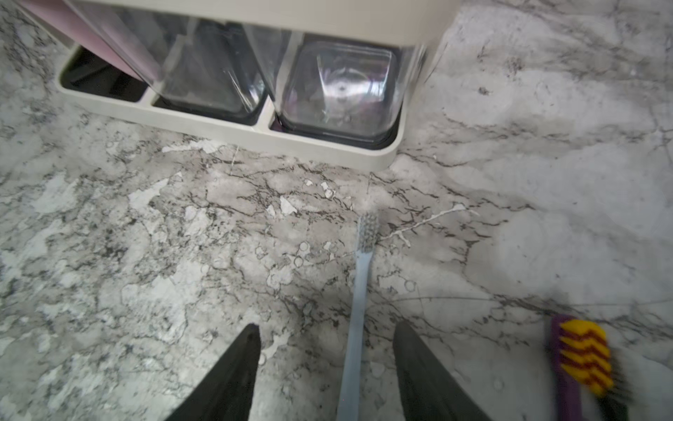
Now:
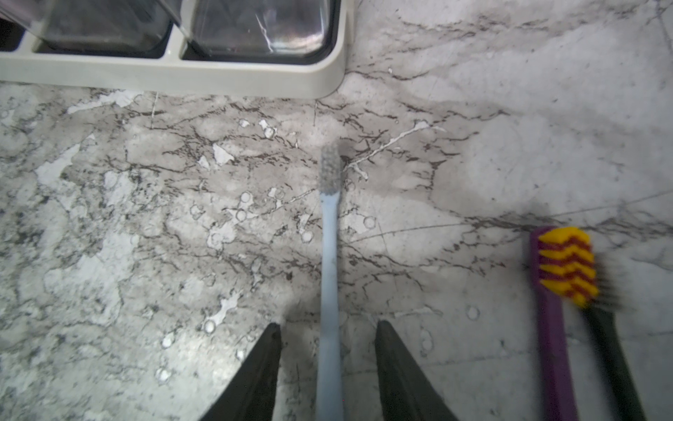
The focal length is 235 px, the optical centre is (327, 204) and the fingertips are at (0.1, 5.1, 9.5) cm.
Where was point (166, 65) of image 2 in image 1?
[257, 132]
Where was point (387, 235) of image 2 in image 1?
[424, 299]
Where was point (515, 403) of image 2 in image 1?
out of view
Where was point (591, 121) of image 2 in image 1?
[606, 226]
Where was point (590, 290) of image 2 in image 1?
[606, 381]
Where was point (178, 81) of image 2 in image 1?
[260, 142]
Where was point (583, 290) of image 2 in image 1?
[600, 381]
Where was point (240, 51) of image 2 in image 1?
[317, 129]
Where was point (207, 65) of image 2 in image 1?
[289, 136]
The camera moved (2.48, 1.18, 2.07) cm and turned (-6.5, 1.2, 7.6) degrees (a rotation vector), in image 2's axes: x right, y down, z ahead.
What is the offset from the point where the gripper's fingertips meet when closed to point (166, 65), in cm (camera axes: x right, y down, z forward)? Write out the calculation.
In image 1: (257, 132)
Lens distortion: small
Corrected for the turn = (257, 132) rotated by (6.5, -1.2, -7.6) degrees = (237, 112)
Parallax in x = 237 - 166 = 71 px
Pixels from centre = 237 - 327 = -90 px
Depth = (focal length · move right - pixels from centre · move ahead) / parallax = (235 · 2.48 - (-90) · 2.07) / 71 = (582.8 - (-186.3)) / 71 = 769.1 / 71 = 10.8 cm
Right of the camera ≈ -7.4 cm
Down from the camera ≈ -6.0 cm
Offset = (right, down, depth) - fingertips = (-7.4, -6.0, 10.8) - (0.1, 5.1, 9.5) = (-7.5, -11.1, 1.3) cm
Would the fingertips close on that exact spot? no
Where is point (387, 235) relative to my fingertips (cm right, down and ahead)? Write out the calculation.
In image 1: (424, 299)
Lens distortion: small
Corrected for the turn = (424, 299) rotated by (6.5, -1.2, -7.6) degrees = (424, 256)
Parallax in x = 424 - 387 = 37 px
Pixels from centre = 424 - 327 = 97 px
Depth = (focal length · move right - pixels from centre · move ahead) / parallax = (235 · 2.48 - 97 · 2.07) / 37 = (582.8 - 200.79) / 37 = 382.01 / 37 = 10.3 cm
Right of the camera ≈ 2.6 cm
Down from the camera ≈ 1.2 cm
Offset = (right, down, depth) - fingertips = (2.6, 1.2, 10.3) - (0.1, 5.1, 9.5) = (2.5, -3.9, 0.8) cm
Would the fingertips close on that exact spot? no
